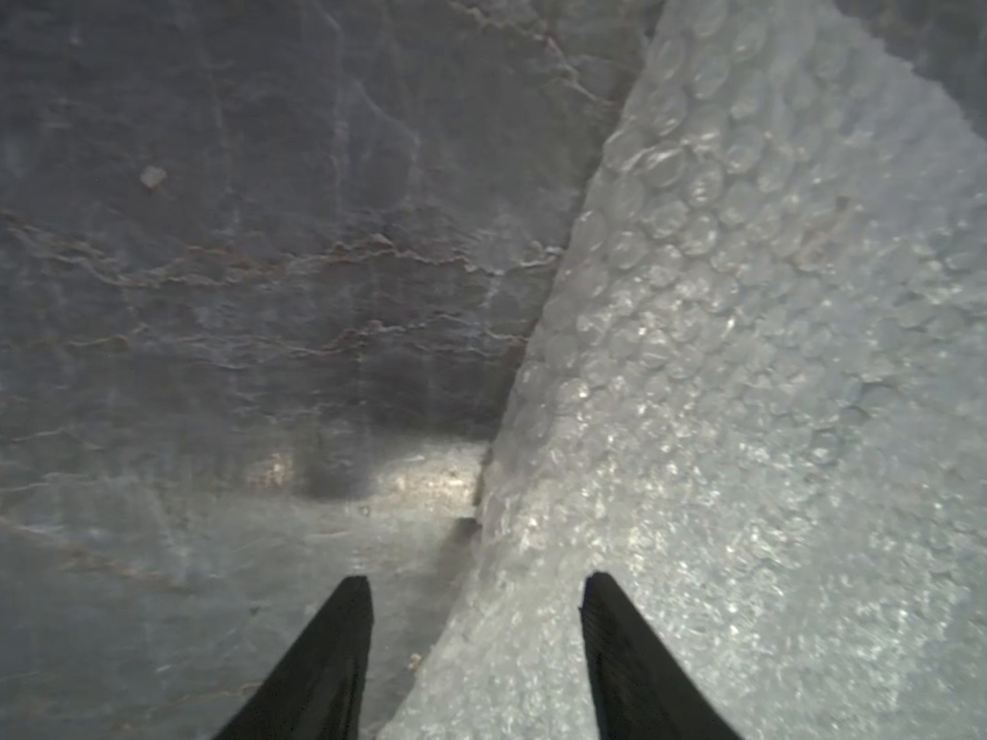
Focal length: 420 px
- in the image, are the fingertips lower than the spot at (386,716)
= No.
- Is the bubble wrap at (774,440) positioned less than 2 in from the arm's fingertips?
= No.
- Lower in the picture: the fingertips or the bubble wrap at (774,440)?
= The fingertips.
